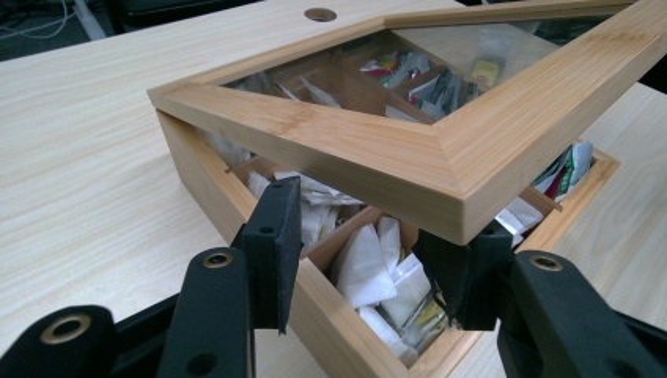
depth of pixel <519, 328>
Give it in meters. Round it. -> about 0.07 m
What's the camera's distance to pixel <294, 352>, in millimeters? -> about 207 mm
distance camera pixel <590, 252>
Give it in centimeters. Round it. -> about 27 cm
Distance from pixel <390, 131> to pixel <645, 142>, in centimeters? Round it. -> about 44 cm
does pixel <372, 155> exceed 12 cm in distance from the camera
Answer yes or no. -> no
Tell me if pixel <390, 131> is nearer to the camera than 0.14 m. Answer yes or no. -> yes
